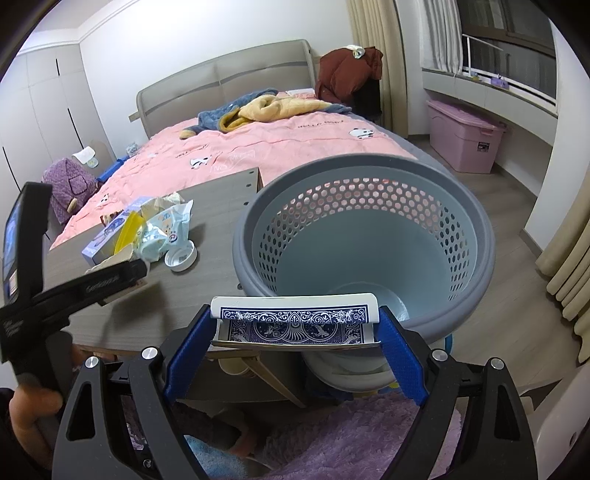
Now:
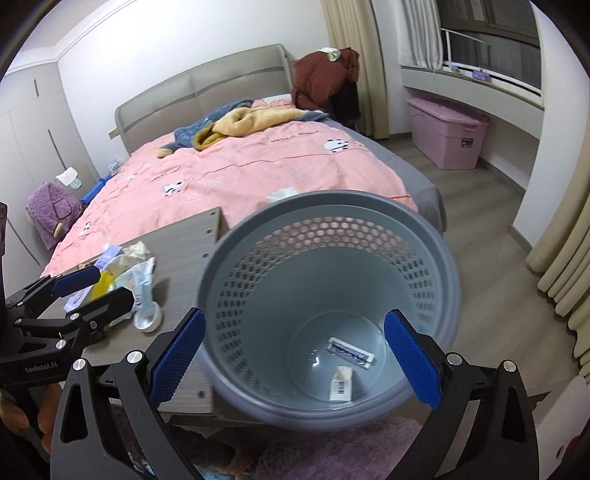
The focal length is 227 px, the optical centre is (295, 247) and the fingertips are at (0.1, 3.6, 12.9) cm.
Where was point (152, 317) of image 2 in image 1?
[186, 257]
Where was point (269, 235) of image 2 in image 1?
[309, 190]
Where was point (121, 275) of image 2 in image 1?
[155, 216]
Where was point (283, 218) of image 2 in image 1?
[324, 175]
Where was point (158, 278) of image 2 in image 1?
[194, 223]
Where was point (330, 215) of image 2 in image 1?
[367, 176]
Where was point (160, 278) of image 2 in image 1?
[196, 224]
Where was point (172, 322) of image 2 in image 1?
[208, 260]
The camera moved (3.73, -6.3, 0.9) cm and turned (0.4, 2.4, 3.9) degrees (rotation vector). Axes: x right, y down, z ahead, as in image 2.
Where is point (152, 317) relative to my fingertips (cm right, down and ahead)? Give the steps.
Match in image 1: (186, 257)
Lens distortion: too large to triangulate
Estimated depth: about 22.8 cm
Right of the camera: about -17.4 cm
Down from the camera: about 8.5 cm
Offset = (right, down, depth) - fingertips = (-17.4, 8.5, 22.8) - (0.1, 3.6, 12.9) = (-17.5, 4.9, 9.9) cm
Is that point where the fingertips would close? no
